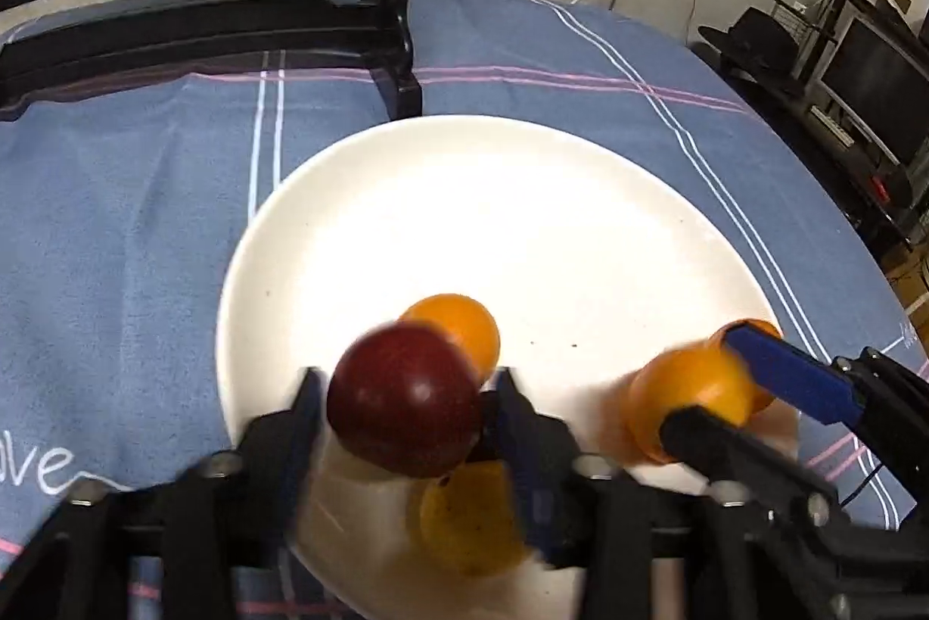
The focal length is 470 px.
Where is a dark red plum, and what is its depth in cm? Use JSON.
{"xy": [404, 411], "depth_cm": 10.3}
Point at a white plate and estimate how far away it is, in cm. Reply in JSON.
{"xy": [330, 233], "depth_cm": 19.5}
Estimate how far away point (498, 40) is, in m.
0.370
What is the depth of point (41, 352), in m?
0.148
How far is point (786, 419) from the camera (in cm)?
14.7
